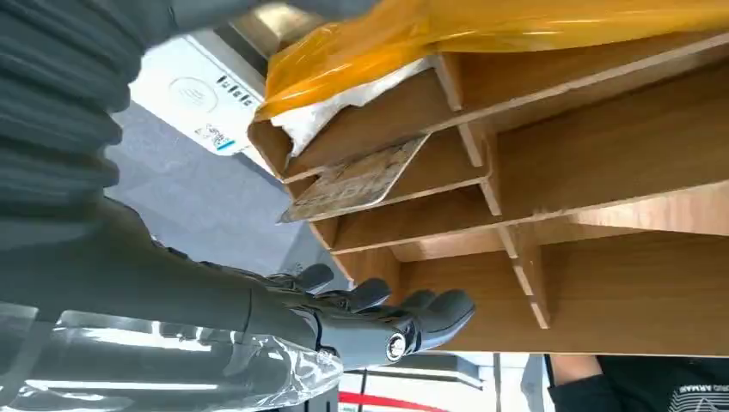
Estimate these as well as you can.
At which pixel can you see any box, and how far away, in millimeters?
(601,172), 148mm
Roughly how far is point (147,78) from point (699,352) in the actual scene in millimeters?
311
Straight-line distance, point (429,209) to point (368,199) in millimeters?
78
